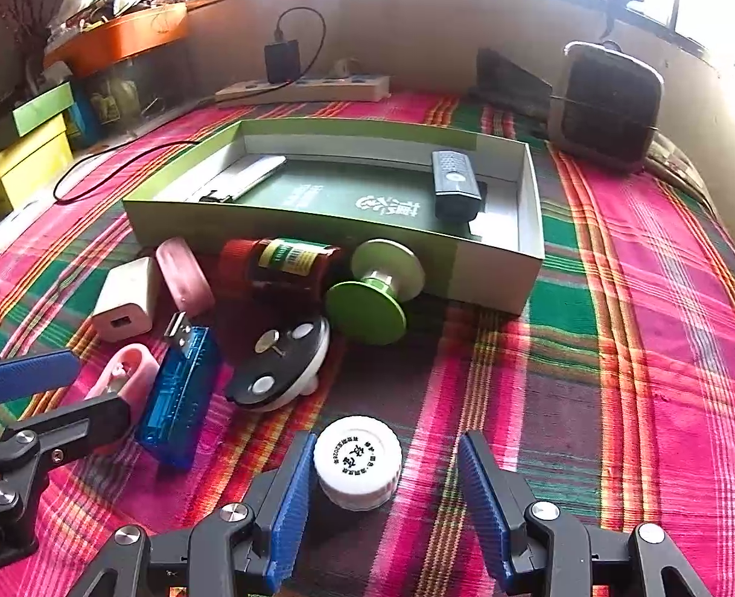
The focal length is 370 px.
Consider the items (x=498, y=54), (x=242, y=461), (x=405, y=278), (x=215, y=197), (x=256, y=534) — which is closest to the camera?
(x=256, y=534)

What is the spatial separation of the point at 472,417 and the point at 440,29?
54.5 centimetres

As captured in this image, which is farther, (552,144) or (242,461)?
(552,144)

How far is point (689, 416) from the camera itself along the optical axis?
4.73 inches

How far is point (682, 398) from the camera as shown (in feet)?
0.419

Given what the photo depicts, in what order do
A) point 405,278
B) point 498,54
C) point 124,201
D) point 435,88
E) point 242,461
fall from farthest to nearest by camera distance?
point 435,88
point 498,54
point 124,201
point 405,278
point 242,461

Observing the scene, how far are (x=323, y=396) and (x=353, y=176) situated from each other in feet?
0.587

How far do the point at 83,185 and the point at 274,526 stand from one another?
1.501ft

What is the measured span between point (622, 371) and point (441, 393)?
0.090 metres

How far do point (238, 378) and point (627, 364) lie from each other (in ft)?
0.567

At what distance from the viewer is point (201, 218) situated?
18.3 cm

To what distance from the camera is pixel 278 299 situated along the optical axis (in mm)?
155

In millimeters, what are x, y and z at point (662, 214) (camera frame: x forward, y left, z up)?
(262, -273, 91)

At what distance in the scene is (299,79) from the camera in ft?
1.532

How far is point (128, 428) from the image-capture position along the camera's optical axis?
11.7 cm

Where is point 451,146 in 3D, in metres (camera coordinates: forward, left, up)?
(0.259, -0.061, 0.116)

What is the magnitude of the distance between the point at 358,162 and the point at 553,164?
0.612ft

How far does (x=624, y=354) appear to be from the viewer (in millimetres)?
148

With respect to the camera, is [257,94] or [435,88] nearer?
[257,94]

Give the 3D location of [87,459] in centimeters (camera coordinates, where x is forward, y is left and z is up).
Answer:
(11.4, 12.2, -6.3)

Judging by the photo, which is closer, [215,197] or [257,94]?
[215,197]

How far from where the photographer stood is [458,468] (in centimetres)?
11.6

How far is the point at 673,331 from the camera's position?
0.158 metres
